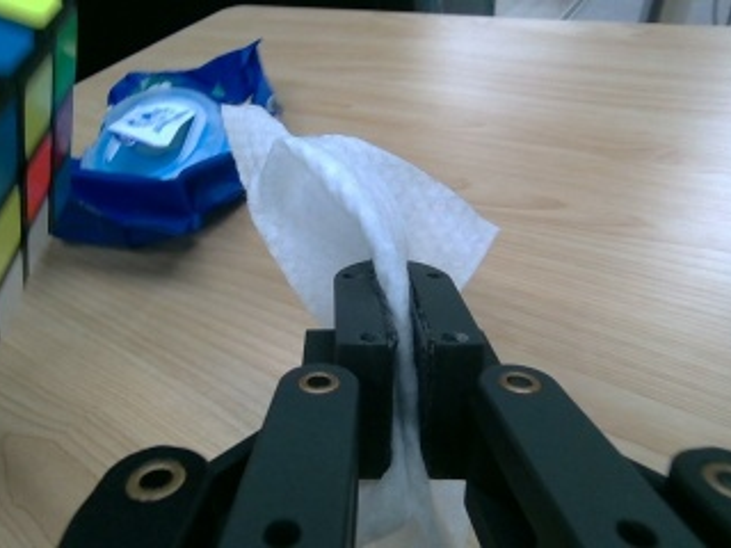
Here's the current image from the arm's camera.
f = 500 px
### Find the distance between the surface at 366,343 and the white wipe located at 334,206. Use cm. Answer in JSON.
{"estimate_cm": 5.5}

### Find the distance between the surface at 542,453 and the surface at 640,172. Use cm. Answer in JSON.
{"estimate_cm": 24.5}

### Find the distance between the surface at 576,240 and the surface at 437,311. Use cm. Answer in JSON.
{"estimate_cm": 16.6}

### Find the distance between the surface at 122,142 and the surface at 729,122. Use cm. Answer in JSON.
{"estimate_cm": 34.6}

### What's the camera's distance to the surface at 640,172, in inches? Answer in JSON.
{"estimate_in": 10.2}

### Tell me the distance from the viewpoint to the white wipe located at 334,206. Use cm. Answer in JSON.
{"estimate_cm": 12.4}

